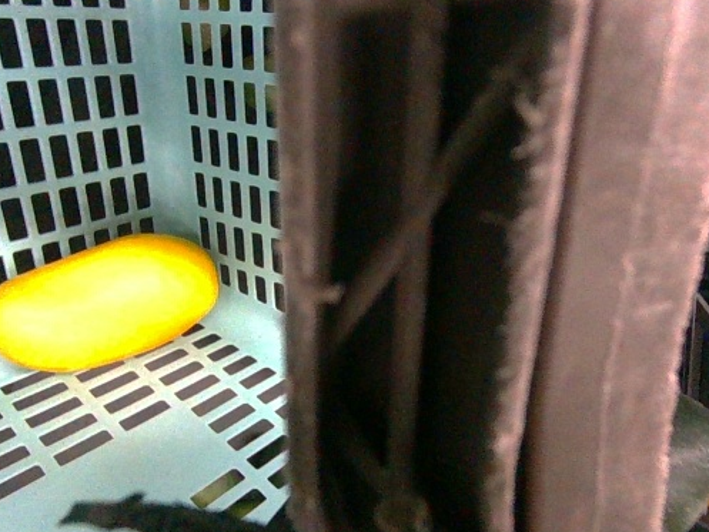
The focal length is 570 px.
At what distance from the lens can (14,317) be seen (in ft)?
0.90

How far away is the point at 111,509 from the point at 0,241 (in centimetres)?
23.0

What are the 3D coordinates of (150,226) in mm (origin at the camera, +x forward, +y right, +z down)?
(348, -122, -24)

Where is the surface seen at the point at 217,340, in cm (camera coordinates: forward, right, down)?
(31.5, -7.4, 4.0)

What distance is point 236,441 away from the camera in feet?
0.84

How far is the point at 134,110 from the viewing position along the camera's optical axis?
313 millimetres

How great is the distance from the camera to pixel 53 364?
28.1 cm

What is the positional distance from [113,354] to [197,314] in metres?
0.04

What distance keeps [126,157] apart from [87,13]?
0.07 metres

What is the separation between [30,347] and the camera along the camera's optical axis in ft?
0.91

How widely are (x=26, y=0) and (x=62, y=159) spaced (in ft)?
0.24

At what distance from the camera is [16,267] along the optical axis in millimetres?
297

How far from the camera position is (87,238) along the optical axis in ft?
1.04

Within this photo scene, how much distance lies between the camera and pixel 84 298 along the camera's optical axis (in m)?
0.28
